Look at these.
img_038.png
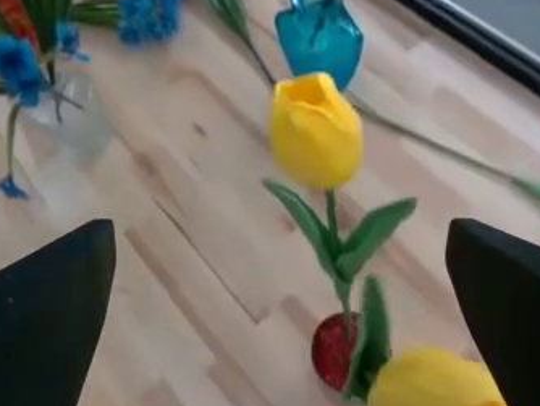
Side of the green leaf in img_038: right.
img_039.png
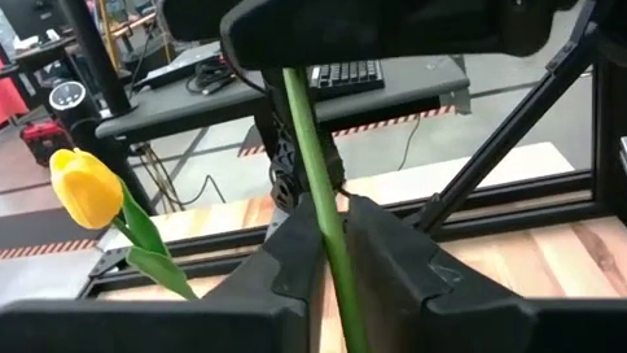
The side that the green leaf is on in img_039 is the left.
